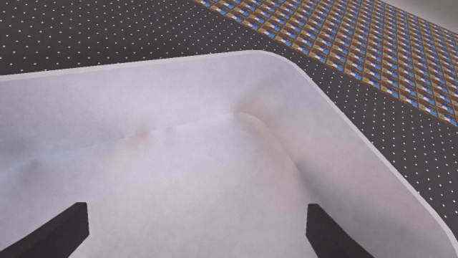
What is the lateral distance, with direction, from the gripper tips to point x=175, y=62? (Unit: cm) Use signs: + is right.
-2.0
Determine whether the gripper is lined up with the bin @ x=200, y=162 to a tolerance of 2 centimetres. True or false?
True.
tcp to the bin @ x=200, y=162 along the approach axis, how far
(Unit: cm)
9.0
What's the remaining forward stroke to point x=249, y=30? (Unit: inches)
10.5
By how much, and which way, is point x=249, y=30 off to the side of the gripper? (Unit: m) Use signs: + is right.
+0.045
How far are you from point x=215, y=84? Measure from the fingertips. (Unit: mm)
113
